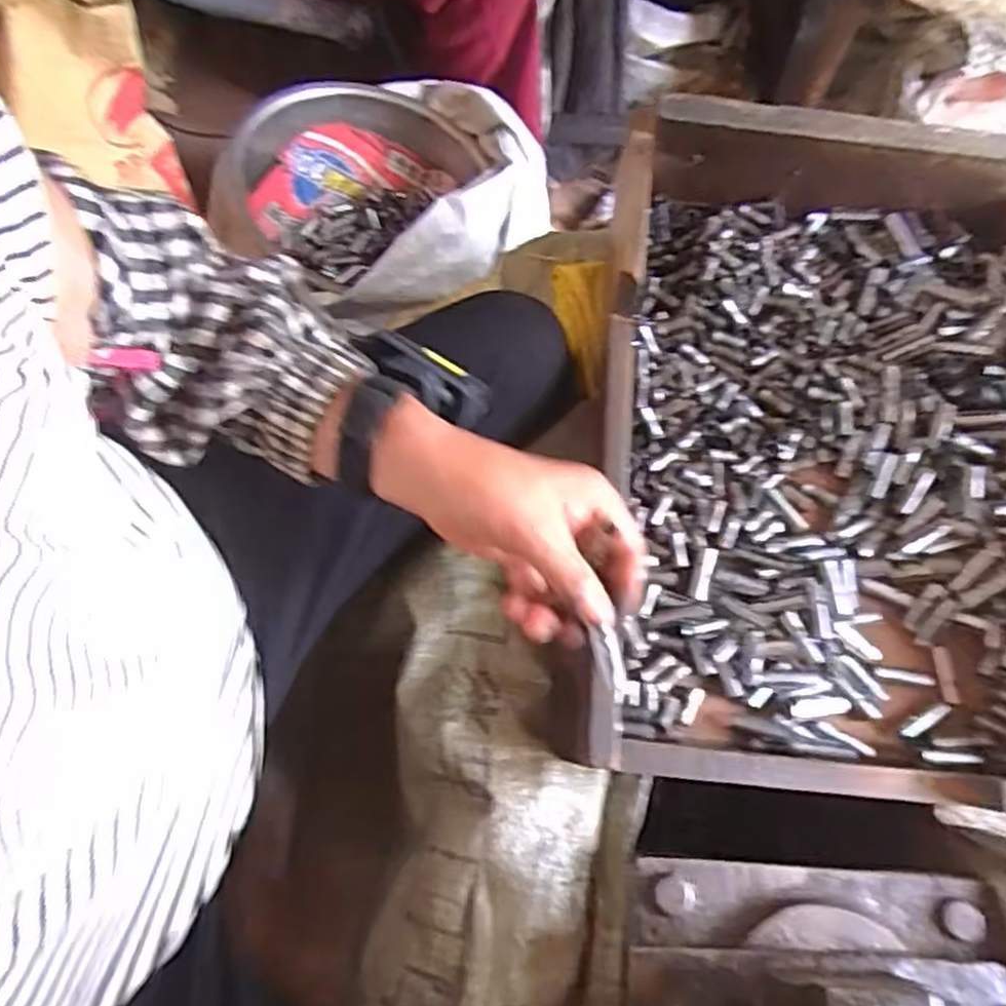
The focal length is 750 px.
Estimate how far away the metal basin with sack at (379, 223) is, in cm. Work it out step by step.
Opposite edges: (208, 207), (551, 207)
Real size ≈ 40.1 cm
Apparent size = 551 - 208 = 343 px
Distance from the camera = focal length × real size / apparent size = 750 × 40.1 / 343 = 87.7 cm
